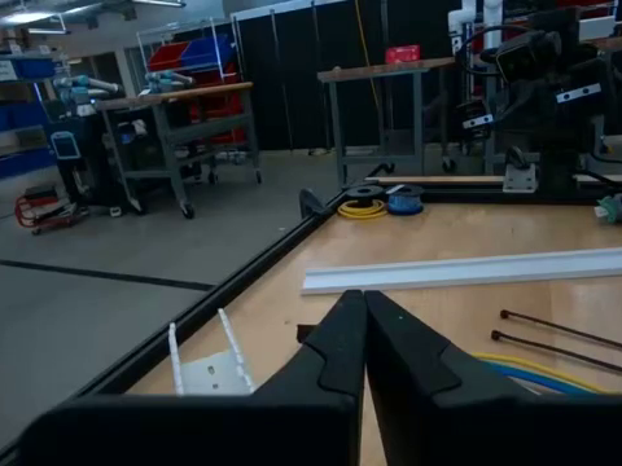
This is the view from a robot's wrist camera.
- please estimate depth for the surface at x=450, y=219
[metres] Answer in JSON.
- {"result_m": 0.66}
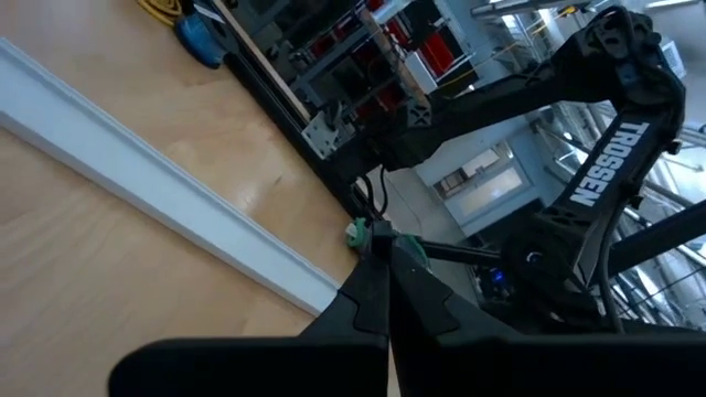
- please estimate depth for the surface at x=438, y=192
[metres] Answer in JSON.
- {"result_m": 4.96}
